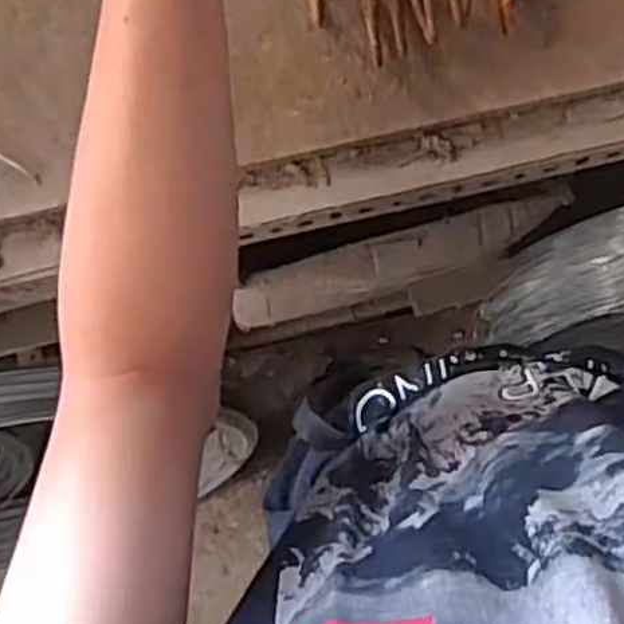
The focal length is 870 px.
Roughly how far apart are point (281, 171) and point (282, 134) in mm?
22

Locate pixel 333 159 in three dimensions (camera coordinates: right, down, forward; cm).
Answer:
(1.3, -8.8, 50.8)

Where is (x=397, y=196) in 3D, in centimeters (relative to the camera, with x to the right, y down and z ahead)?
(5.2, -6.9, 52.0)

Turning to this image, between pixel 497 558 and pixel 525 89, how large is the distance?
0.918 feet

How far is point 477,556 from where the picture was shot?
12.36 inches

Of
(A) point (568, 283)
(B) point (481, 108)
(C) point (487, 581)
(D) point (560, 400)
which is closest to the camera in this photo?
(C) point (487, 581)

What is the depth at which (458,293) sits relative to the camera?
1.111 meters

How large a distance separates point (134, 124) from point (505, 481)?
20.4 cm

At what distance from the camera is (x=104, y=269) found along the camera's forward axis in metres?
0.340

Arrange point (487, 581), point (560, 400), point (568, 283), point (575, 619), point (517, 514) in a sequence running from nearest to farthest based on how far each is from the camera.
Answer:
point (575, 619) → point (487, 581) → point (517, 514) → point (560, 400) → point (568, 283)

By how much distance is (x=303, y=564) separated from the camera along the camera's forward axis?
34.1 cm

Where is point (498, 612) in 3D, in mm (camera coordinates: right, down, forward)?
(61, 98, 278)

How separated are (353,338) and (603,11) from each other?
103.2 centimetres

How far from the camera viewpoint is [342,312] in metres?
1.201

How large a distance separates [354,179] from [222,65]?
0.165 metres

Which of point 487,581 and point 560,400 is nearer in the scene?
point 487,581

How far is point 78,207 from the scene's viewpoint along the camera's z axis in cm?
35.1

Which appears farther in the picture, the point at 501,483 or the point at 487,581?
the point at 501,483

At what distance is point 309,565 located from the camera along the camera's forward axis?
0.340 metres

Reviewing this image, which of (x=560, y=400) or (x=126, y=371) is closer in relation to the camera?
(x=126, y=371)

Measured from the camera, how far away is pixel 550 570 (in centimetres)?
29.4

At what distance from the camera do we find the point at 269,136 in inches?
19.76

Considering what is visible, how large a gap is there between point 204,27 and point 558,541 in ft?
0.765
